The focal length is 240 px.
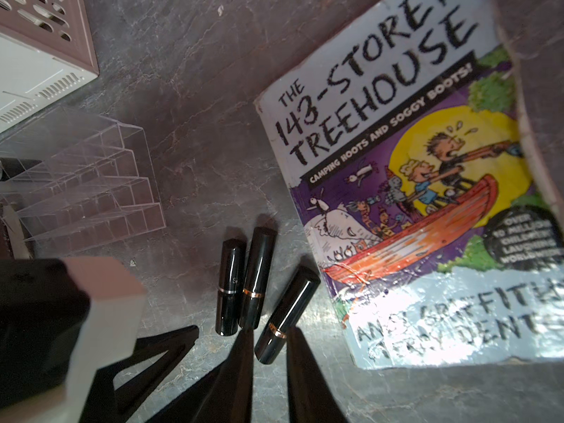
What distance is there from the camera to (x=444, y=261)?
0.143m

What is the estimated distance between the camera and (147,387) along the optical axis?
16.0cm

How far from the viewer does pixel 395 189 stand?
0.147 metres

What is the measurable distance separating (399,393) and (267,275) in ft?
0.421

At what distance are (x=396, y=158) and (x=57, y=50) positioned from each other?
0.291 m

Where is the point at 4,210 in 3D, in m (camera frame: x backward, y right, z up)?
(-0.268, -0.343, 0.001)

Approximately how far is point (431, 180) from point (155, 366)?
21.8cm

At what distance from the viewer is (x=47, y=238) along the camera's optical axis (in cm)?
27.6

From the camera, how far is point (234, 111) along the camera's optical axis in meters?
0.198

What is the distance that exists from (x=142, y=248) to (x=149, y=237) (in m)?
0.015

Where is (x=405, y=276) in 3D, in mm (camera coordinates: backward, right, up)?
(-152, 76, -37)

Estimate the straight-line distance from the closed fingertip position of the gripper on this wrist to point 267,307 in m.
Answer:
0.118

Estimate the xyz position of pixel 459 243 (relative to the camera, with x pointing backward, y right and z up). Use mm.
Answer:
(-139, 98, -16)

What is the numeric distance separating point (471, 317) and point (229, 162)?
0.191 m

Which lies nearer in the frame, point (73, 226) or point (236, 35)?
point (236, 35)

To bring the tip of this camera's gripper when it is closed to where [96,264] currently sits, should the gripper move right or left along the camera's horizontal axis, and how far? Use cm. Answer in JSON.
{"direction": "left", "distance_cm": 6.4}

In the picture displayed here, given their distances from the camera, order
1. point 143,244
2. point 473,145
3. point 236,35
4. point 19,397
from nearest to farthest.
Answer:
point 19,397 < point 473,145 < point 236,35 < point 143,244

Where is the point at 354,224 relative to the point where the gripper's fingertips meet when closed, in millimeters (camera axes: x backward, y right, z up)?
(-64, 53, 41)

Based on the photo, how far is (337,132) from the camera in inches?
6.10

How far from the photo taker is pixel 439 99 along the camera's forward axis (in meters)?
0.131

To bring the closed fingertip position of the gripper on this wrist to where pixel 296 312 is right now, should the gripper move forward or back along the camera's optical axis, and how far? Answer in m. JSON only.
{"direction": "forward", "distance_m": 0.088}

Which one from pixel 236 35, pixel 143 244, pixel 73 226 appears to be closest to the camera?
pixel 236 35

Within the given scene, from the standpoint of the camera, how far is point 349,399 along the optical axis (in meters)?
0.198

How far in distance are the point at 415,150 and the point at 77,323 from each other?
167mm

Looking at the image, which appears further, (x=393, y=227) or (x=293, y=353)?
(x=393, y=227)

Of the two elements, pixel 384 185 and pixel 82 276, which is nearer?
pixel 82 276

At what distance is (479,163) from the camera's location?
129 millimetres
